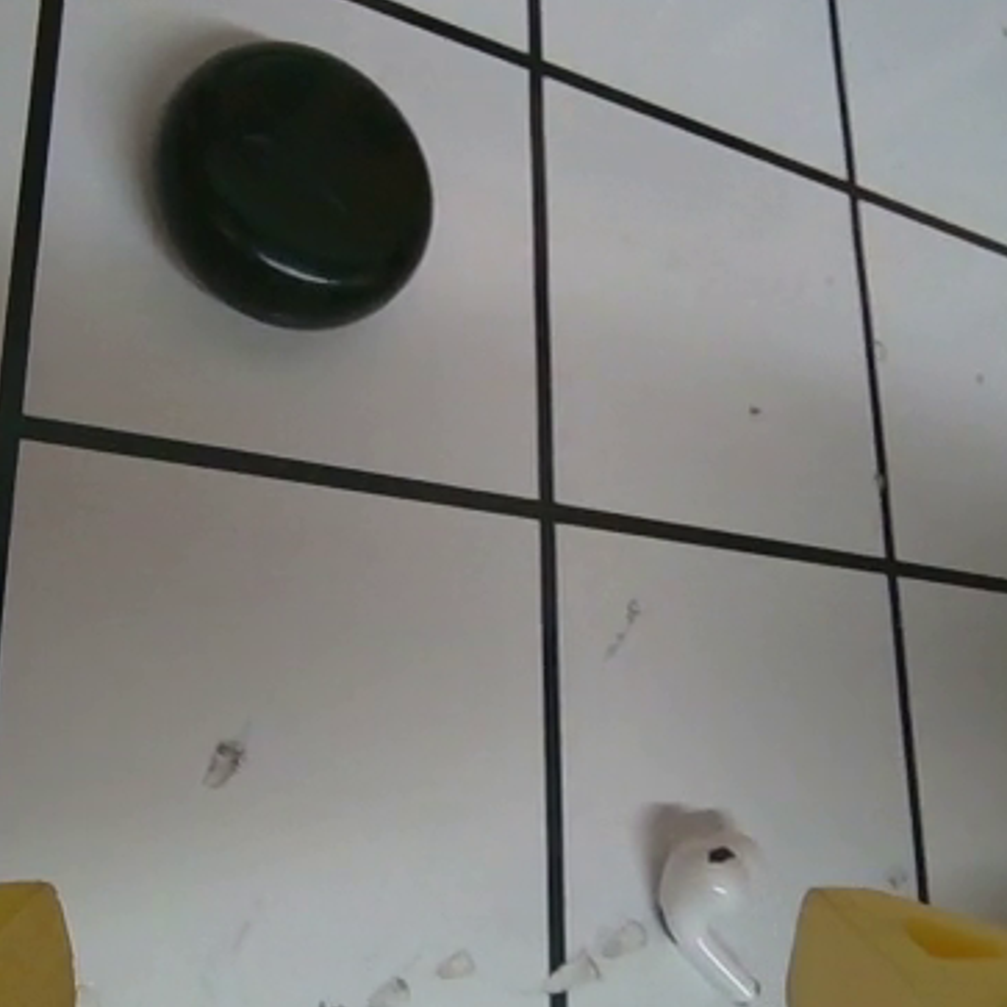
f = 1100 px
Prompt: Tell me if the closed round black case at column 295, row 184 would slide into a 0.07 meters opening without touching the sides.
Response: yes

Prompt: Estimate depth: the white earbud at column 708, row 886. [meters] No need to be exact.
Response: around 0.20 meters

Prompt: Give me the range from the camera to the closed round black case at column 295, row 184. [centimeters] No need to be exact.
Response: around 18 centimeters

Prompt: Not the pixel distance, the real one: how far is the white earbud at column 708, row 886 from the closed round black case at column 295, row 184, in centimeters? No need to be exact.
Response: around 15 centimeters

